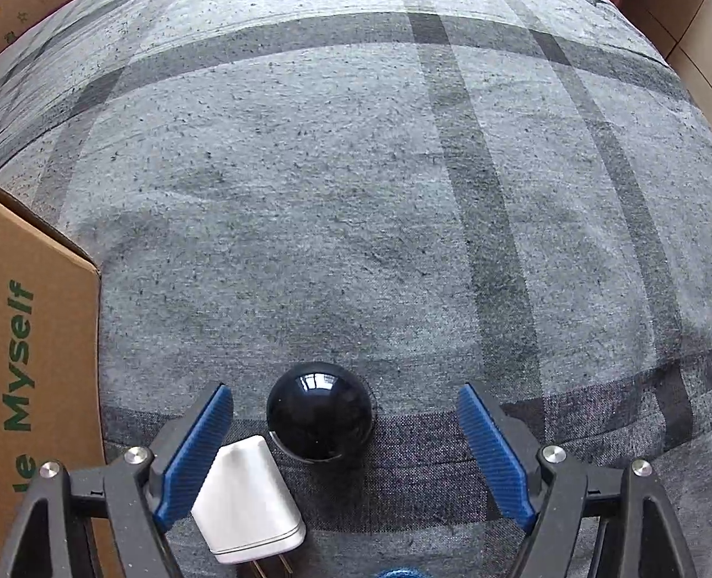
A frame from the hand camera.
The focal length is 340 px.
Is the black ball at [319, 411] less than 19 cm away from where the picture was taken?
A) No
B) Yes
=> B) Yes
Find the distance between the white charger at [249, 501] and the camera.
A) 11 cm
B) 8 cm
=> A) 11 cm
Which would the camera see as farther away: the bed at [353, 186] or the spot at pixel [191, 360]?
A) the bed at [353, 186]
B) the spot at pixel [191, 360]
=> A) the bed at [353, 186]
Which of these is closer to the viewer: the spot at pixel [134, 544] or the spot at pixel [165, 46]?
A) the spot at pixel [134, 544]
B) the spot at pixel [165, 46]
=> A) the spot at pixel [134, 544]
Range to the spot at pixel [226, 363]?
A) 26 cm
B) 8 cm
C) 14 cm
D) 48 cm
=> C) 14 cm
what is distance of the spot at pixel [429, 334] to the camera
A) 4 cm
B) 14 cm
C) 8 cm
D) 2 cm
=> B) 14 cm
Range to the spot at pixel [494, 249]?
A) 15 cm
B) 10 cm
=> A) 15 cm
